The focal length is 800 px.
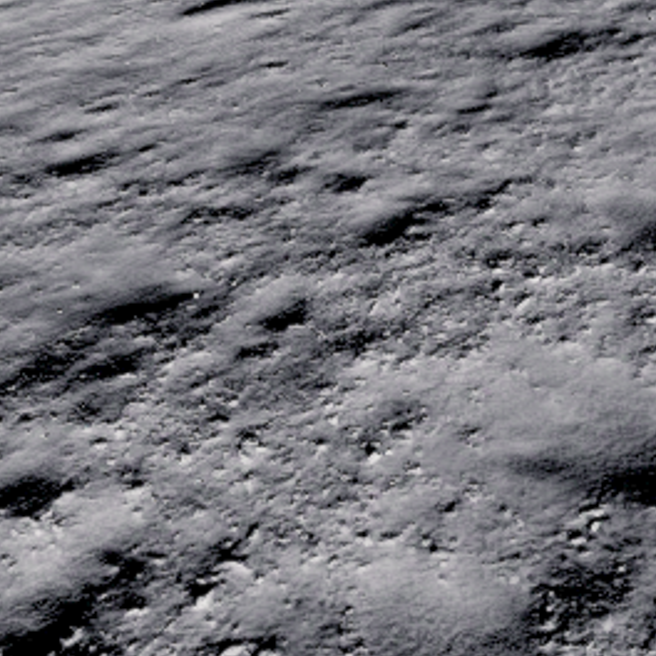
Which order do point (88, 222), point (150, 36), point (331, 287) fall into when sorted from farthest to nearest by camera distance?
point (150, 36), point (88, 222), point (331, 287)

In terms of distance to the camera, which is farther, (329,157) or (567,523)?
(329,157)

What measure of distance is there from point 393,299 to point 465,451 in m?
1.59

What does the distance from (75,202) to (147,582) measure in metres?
4.85

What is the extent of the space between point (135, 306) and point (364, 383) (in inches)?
87.6

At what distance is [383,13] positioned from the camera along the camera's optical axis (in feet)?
37.1

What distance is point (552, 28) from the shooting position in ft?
32.5

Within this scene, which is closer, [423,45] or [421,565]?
[421,565]

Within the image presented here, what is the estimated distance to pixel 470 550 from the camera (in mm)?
4500

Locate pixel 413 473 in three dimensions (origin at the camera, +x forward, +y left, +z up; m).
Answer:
(4.94, -0.50, -0.85)

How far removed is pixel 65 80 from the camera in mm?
11165

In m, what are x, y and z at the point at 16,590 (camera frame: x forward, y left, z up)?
(4.69, 1.82, -1.49)

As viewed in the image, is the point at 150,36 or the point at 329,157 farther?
the point at 150,36

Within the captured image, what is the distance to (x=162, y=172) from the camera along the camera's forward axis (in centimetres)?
845

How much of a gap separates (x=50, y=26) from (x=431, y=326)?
10.7 m

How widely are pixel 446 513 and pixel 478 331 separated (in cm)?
157

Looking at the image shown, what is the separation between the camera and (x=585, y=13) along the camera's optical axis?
1014 centimetres

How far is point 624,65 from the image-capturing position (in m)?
8.79

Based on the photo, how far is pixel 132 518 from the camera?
4969 mm

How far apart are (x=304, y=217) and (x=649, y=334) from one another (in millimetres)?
3176

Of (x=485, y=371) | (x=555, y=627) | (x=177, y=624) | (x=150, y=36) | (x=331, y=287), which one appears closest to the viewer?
(x=555, y=627)

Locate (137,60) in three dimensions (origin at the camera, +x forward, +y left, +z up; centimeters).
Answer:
(1135, 284, 400)

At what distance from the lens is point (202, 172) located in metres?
8.32
